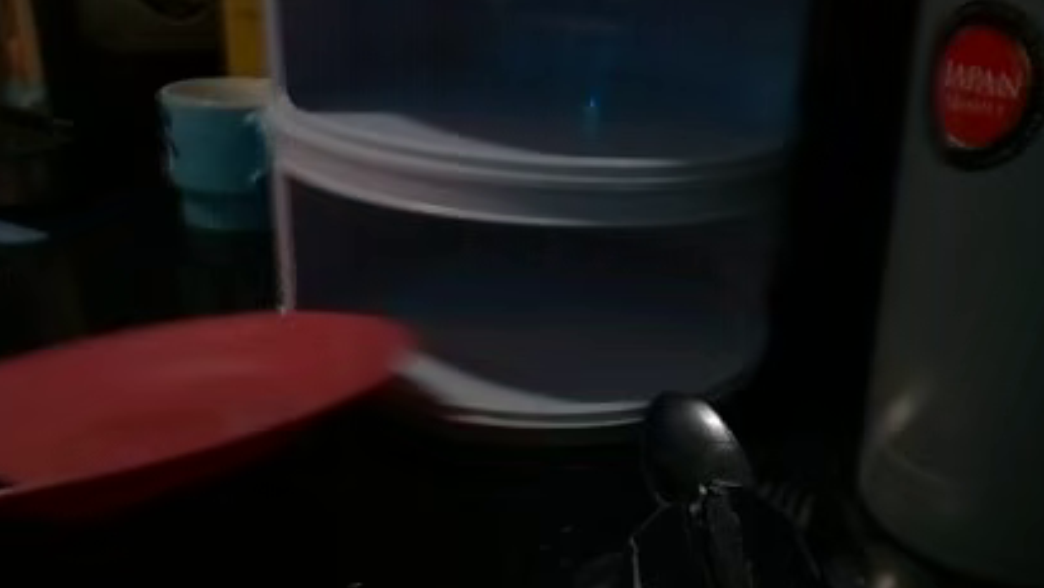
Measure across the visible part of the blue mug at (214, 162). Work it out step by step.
Physical size ≈ 9.6 cm
Edges: (214, 79), (214, 229)
Size in the image = 229 - 79 = 150 px
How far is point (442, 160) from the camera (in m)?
0.408
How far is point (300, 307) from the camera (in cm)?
47.2
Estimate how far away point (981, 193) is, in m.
0.294
